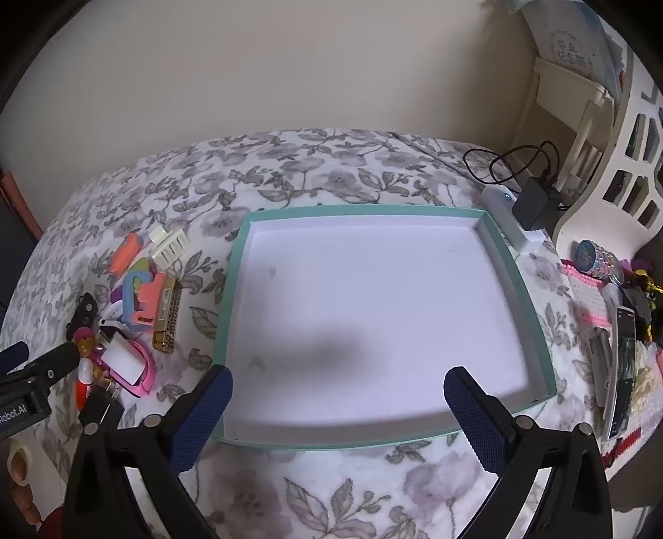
The distance between the lens and the surface at (413, 188) is 0.34 m.
Between the surface at (231, 212) and the surface at (332, 280), the more distant from the lens is the surface at (231, 212).
Along the camera's viewing axis, the surface at (120, 296) is 0.24 m out.
Given the surface at (309, 292) and the surface at (263, 371), the farther one from the lens is the surface at (309, 292).
The surface at (332, 280) and the surface at (413, 188) sit about 0.20 m from each other.
Taking depth into account, the surface at (231, 212) and the surface at (309, 292) are 0.17 m apart.
From where the picture was taken, the surface at (497, 239) is about 0.26 m away.
